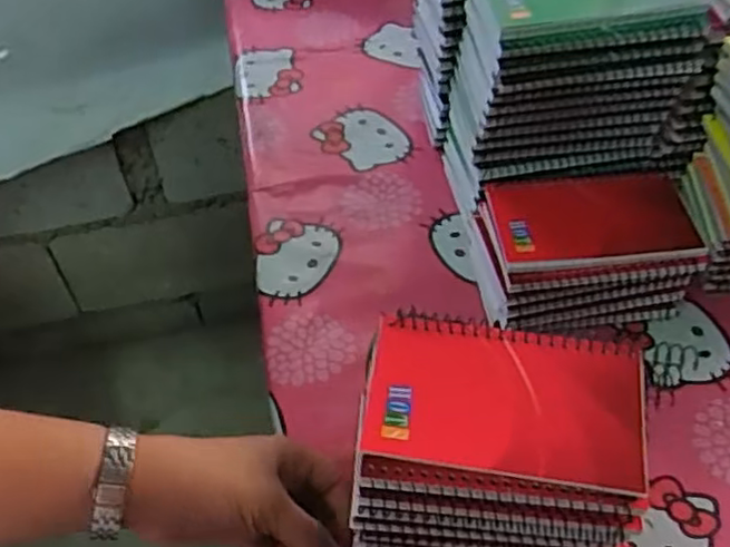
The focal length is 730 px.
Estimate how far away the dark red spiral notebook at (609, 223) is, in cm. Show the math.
Edge pixels: (491, 231), (689, 217)
Actual size ≈ 13.8 cm
Size in the image = √((689 − 491)² + (231 − 217)²) = 198 px
Distance from the camera = focal length × actual size / size in the image = 730 × 13.8 / 198 = 50.9 cm
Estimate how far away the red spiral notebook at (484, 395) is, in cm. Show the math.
Edge pixels: (365, 386), (646, 427)
Actual size ≈ 13.9 cm
Size in the image = √((646 − 365)² + (427 − 386)²) = 284 px
Distance from the camera = focal length × actual size / size in the image = 730 × 13.9 / 284 = 35.7 cm
